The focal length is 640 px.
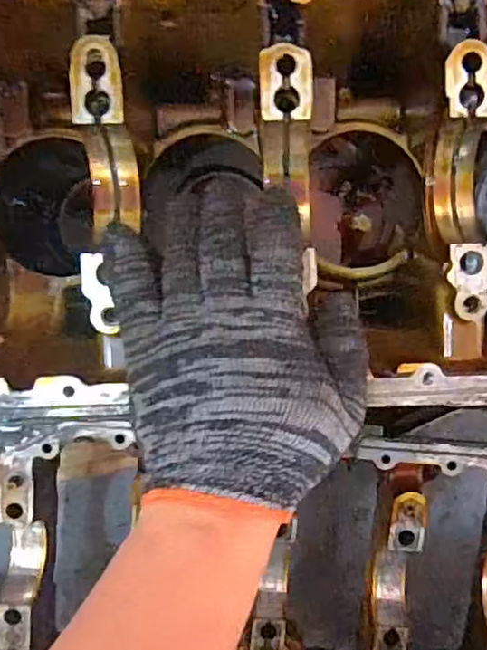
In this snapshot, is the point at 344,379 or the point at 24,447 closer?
the point at 344,379

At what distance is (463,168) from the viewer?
0.348 m

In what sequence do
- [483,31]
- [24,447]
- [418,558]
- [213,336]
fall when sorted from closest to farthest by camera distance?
[213,336]
[483,31]
[24,447]
[418,558]

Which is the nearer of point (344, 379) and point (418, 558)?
point (344, 379)

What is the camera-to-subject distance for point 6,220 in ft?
1.328

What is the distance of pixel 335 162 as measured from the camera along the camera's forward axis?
0.530m

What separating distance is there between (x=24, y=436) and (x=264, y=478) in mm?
227

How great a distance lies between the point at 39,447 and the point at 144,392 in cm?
17.9

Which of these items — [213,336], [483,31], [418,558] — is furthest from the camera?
[418,558]

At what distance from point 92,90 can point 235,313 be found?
0.437ft

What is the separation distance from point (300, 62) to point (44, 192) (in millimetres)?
188

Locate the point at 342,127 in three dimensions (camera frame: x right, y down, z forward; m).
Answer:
(0.063, -0.123, 0.396)

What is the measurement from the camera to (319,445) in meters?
0.296

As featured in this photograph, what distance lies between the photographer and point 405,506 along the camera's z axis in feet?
1.474

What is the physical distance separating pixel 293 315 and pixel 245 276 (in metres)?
0.030

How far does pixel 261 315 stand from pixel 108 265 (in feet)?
0.275

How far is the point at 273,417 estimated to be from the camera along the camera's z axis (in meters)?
0.290

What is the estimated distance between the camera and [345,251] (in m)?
0.551

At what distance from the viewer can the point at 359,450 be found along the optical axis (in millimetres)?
442

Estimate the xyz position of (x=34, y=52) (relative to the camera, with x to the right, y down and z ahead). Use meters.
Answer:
(-0.123, -0.162, 0.394)

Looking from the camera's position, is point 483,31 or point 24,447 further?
point 24,447

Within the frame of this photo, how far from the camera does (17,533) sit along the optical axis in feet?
1.628

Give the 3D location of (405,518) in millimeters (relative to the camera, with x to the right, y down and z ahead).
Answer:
(118, 141, 451)
